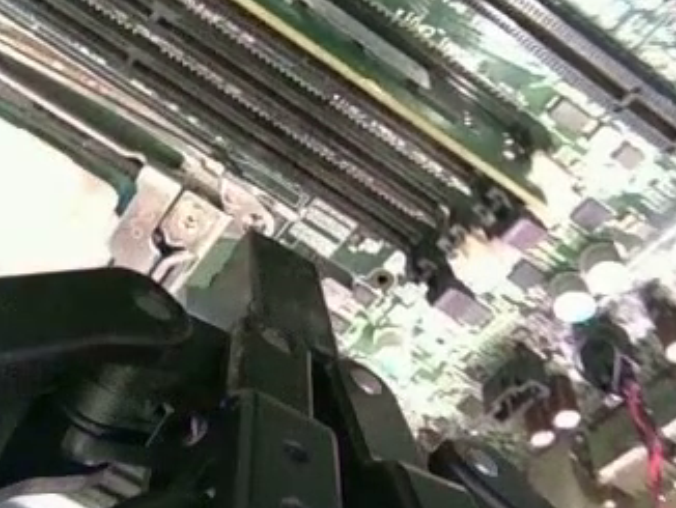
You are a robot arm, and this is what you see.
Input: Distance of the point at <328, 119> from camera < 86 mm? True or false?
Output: False.
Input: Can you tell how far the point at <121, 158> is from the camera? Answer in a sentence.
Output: It's about 175 mm away.
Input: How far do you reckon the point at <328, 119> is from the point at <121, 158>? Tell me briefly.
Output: About 45 mm apart.
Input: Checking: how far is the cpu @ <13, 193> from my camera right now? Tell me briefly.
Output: About 178 mm.
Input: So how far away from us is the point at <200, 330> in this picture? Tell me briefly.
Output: Approximately 119 mm.
